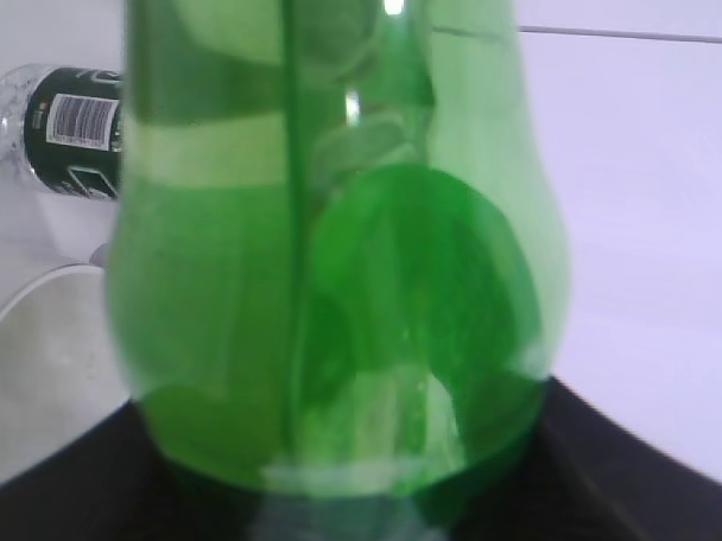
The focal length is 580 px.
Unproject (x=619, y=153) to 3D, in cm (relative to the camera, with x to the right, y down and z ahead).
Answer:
(17.0, -7.7, 38.4)

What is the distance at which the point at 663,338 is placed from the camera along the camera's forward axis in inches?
14.61

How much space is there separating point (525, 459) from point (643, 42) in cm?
38.5

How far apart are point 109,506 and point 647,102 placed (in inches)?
16.06

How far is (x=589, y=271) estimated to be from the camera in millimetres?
383

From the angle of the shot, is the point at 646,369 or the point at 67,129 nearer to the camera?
the point at 67,129

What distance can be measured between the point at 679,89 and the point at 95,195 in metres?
0.360

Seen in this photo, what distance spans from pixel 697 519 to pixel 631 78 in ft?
1.273

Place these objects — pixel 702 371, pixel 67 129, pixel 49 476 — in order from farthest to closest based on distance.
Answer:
pixel 702 371 → pixel 67 129 → pixel 49 476

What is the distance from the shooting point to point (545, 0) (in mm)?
400

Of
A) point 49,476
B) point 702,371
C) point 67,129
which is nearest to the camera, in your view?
point 49,476

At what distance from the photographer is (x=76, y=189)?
20.5cm

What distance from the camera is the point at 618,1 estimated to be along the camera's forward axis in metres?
0.391

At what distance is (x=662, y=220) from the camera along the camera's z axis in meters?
0.373

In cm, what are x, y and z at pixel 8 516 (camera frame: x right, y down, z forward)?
(-3.6, 2.5, 6.1)

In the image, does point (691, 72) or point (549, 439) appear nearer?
point (549, 439)

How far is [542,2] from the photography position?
1.310 feet

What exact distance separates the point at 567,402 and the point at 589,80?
1.181 feet

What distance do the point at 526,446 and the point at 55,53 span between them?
29.9cm

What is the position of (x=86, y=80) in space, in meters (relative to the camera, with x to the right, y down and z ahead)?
(-0.094, -0.065, 0.198)

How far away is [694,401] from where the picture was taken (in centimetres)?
37.1

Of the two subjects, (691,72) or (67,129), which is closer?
(67,129)

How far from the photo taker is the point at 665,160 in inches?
14.84
